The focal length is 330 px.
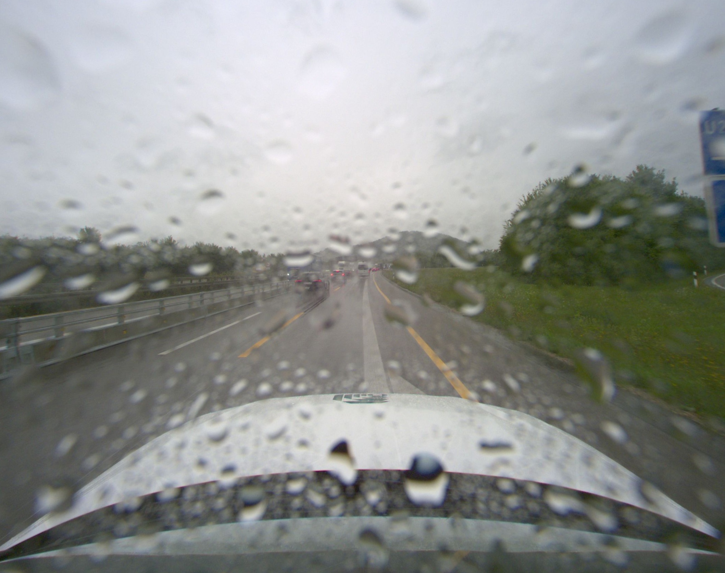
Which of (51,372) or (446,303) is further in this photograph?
(446,303)

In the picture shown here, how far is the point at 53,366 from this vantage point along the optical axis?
18.1 feet

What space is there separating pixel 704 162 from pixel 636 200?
831 mm

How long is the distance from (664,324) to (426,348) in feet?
29.5

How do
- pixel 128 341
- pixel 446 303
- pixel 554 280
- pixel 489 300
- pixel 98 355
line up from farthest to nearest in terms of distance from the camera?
1. pixel 554 280
2. pixel 489 300
3. pixel 446 303
4. pixel 128 341
5. pixel 98 355

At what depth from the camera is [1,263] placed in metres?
33.2

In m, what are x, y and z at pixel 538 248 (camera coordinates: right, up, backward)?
(15.64, 3.36, -29.71)

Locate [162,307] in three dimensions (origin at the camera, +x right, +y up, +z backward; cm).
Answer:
(-533, -54, -880)

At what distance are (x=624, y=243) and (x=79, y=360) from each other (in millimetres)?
9341

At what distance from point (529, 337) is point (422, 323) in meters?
2.69

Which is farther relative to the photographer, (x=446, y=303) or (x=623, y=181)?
(x=446, y=303)

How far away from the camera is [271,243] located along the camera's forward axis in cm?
4735

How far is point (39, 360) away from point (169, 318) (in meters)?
3.40

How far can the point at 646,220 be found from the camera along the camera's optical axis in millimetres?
4993

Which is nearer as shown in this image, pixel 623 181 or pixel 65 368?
pixel 623 181

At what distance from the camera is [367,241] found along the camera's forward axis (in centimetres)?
4760

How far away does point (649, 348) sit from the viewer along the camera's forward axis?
514 centimetres

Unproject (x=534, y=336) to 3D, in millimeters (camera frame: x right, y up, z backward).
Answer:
(3558, -1015, -7030)

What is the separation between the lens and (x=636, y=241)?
198 inches

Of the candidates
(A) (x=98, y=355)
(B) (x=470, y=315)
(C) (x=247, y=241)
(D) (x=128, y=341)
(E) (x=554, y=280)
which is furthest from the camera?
(C) (x=247, y=241)

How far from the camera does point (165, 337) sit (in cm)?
879

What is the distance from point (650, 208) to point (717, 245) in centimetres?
88

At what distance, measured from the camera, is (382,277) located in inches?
1898
